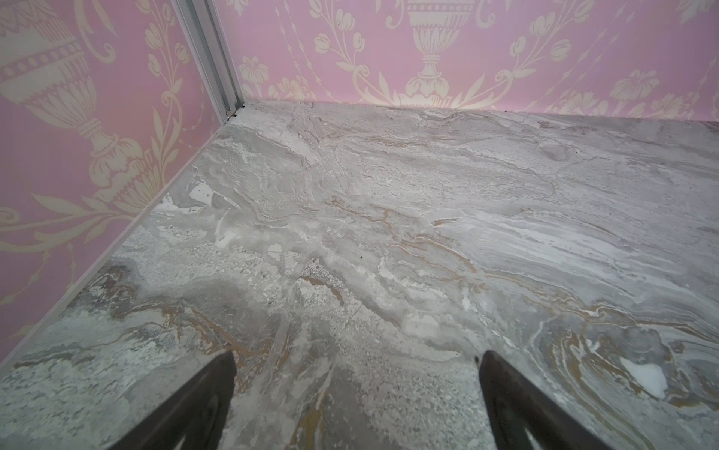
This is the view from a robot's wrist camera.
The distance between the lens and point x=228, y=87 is 0.41 m.
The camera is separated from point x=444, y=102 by 0.40 m.
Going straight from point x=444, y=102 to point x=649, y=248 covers 0.29 m.
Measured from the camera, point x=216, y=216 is 0.23 m away.
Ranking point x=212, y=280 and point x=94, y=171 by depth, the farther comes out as point x=94, y=171.
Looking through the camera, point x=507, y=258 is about 0.20 m away.
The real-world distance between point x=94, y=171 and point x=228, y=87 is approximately 0.23 m.
